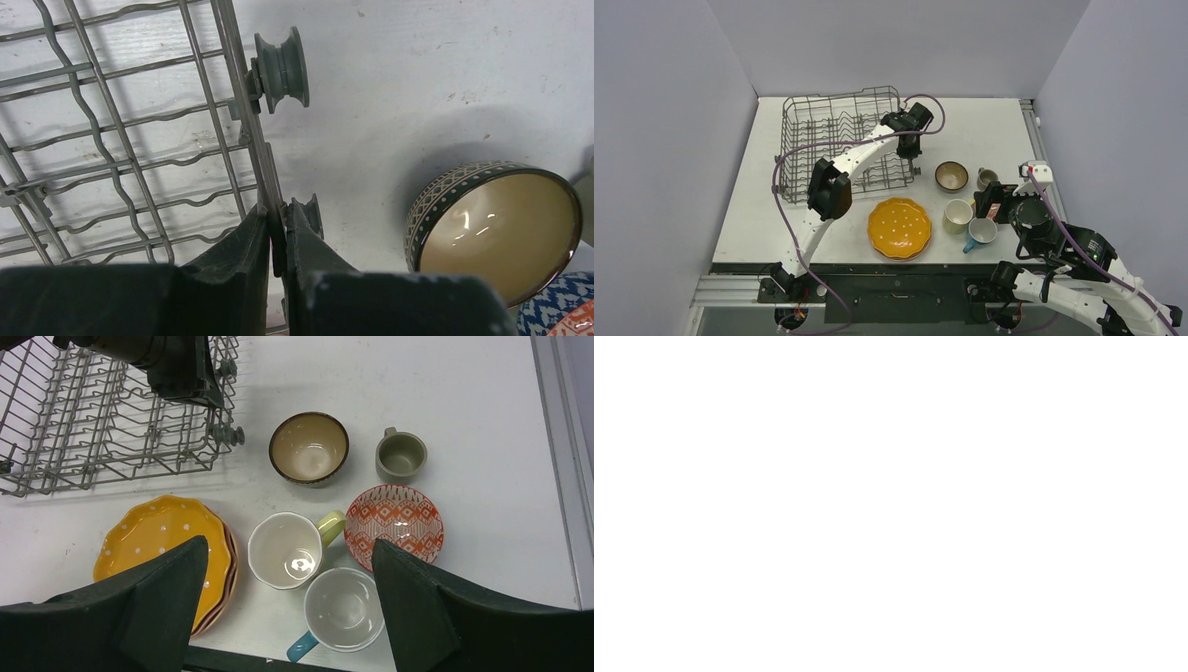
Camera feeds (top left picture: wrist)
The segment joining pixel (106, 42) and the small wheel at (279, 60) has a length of 13.2 centimetres.
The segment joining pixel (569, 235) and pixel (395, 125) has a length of 13.2 centimetres.
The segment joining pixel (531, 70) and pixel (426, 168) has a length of 9.7 centimetres.
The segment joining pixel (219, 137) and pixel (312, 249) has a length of 14.1 centimetres.
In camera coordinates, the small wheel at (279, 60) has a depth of 10.8 centimetres.
